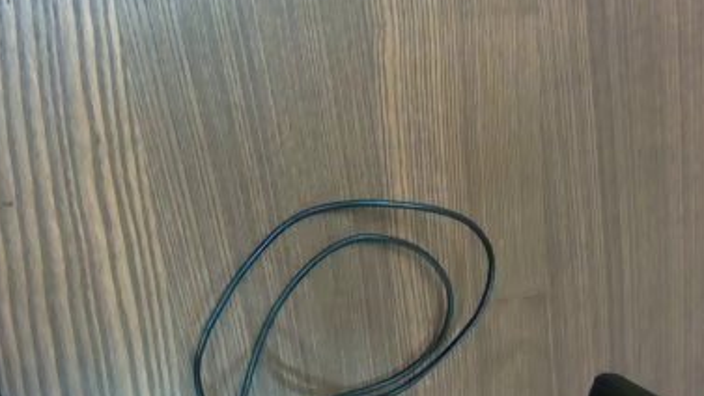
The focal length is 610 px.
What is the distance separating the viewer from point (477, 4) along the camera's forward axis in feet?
1.061

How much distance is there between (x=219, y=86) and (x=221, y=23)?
0.094 ft

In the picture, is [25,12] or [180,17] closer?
[25,12]

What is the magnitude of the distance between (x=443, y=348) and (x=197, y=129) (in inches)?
7.41

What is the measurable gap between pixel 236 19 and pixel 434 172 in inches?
5.18

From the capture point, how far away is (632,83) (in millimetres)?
375

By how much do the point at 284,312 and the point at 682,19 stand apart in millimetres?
297

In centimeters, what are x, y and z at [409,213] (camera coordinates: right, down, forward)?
(3.0, 0.8, 33.0)

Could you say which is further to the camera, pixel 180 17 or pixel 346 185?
pixel 346 185

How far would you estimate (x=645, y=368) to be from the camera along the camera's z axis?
1.393ft

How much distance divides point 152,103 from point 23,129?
0.182 feet

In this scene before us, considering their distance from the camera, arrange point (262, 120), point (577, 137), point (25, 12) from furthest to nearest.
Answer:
1. point (577, 137)
2. point (262, 120)
3. point (25, 12)

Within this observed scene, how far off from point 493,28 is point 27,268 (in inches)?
10.28

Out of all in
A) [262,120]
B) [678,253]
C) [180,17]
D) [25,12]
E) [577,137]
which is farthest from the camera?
[678,253]

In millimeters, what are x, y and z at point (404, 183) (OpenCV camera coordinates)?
(27, -8, 325)

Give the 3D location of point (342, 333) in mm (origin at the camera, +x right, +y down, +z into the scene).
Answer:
(-6, 72, 326)

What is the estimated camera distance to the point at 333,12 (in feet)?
0.959

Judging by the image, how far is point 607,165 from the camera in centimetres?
37.9

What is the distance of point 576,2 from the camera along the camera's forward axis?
0.348 meters

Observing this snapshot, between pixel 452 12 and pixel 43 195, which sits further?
pixel 452 12

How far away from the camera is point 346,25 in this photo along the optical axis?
29.6 centimetres

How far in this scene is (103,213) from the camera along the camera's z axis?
26.6cm

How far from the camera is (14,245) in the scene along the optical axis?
0.253 metres
